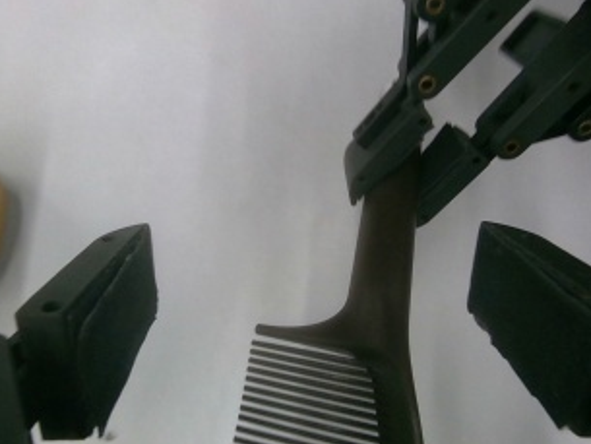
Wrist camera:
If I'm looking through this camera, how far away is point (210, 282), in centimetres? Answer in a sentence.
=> Point (210, 282) has a depth from the camera of 20.8cm.
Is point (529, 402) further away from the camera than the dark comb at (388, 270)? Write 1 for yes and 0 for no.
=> 1
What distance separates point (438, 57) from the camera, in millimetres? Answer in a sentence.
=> The distance between the lens and point (438, 57) is 123mm.
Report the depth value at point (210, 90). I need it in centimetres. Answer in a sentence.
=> From the viewpoint of this photo, point (210, 90) is 22.4cm away.
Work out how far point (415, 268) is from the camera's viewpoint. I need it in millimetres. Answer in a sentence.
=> Point (415, 268) has a depth from the camera of 214mm.
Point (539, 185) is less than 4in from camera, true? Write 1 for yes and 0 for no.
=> 0
